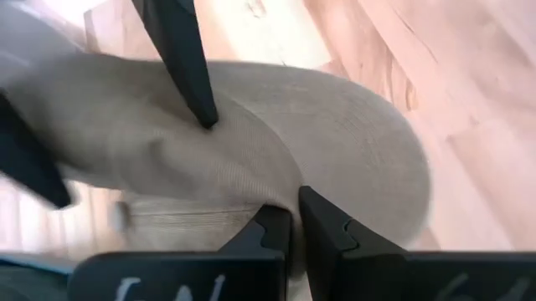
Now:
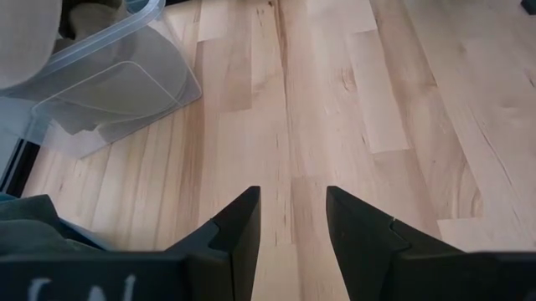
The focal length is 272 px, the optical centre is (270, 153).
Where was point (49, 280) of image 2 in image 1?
on the gripper
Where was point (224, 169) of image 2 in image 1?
hidden
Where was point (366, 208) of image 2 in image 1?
on the gripper
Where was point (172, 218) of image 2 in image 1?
[106, 210]
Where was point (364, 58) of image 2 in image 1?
out of view
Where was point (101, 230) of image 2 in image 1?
[32, 248]
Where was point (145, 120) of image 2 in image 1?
hidden
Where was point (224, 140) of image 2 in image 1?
hidden
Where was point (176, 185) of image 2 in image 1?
hidden
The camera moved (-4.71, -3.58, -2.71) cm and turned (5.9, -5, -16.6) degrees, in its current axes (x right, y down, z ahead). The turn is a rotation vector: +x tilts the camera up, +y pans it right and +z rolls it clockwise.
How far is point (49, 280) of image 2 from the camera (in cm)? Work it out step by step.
Same point in image 1: it moves with the camera, so can't triangulate
Depth by eye ≈ 3.5 cm
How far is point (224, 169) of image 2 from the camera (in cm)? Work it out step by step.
Same point in image 1: hidden, so can't triangulate
Depth by eye ≈ 33.5 cm
